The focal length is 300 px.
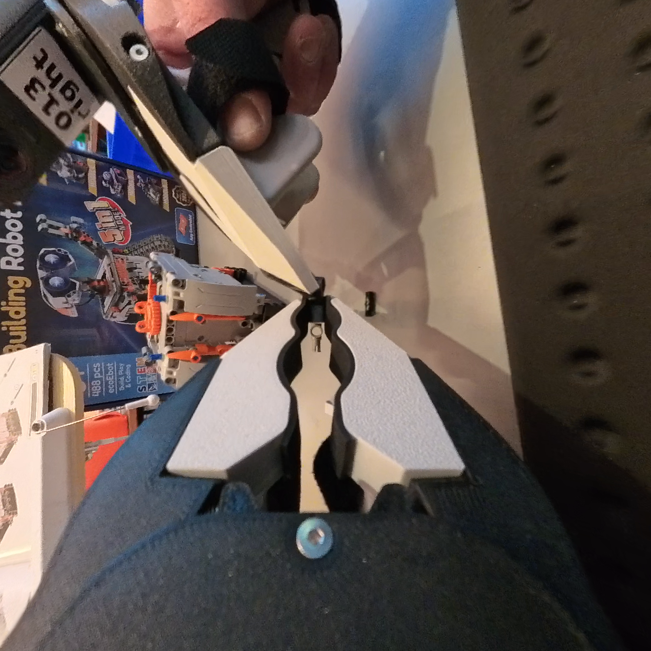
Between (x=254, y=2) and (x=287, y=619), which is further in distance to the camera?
(x=254, y=2)

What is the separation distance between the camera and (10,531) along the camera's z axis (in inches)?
9.35

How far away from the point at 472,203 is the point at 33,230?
445 mm

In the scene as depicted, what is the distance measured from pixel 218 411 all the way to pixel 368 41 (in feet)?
0.779

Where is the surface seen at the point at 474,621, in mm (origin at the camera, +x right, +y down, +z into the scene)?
(20, 41, 40)

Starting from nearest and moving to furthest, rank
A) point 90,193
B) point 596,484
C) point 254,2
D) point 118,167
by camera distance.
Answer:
point 596,484 → point 254,2 → point 90,193 → point 118,167

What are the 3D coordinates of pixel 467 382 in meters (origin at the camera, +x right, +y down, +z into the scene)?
(0.069, 0.029, 0.148)

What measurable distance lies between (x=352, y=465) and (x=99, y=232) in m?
0.446

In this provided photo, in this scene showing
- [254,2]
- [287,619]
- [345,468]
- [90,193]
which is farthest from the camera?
[90,193]

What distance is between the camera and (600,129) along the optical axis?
0.313 ft

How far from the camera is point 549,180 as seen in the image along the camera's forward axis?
0.105 meters

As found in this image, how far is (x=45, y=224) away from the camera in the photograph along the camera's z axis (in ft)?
1.110

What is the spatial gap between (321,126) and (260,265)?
16.3cm

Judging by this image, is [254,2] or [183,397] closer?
[183,397]

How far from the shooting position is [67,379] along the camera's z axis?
27.7 centimetres

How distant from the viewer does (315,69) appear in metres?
0.144

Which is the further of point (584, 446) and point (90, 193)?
point (90, 193)

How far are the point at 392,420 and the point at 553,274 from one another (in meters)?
0.080

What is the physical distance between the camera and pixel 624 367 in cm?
9.2

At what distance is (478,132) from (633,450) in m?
0.127

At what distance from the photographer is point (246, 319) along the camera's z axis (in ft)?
0.827

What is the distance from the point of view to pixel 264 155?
12.6cm

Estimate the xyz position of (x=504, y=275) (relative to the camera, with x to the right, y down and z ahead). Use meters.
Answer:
(0.072, -0.019, 0.122)
